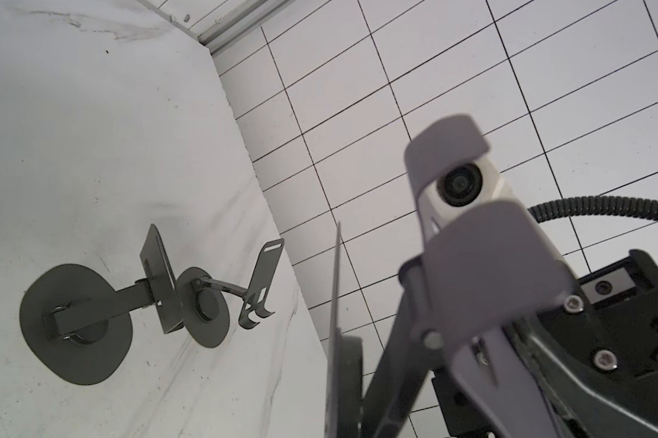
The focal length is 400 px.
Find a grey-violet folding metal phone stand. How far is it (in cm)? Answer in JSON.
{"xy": [76, 323], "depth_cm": 26.9}
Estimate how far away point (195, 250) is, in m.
0.46
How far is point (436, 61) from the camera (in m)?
0.61
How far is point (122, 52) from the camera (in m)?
0.46
